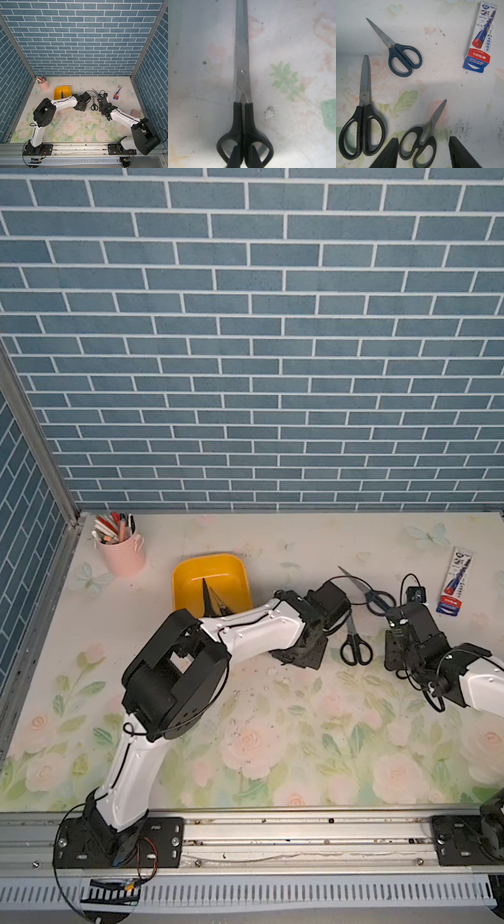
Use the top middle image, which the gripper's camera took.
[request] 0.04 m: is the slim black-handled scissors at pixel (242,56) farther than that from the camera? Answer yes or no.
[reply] yes
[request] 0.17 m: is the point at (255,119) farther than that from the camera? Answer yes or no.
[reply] no
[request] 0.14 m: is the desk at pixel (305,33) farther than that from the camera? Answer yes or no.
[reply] no
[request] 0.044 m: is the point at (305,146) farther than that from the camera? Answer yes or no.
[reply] yes
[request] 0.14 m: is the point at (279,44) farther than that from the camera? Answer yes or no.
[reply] no
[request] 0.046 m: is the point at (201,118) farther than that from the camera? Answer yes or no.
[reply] yes
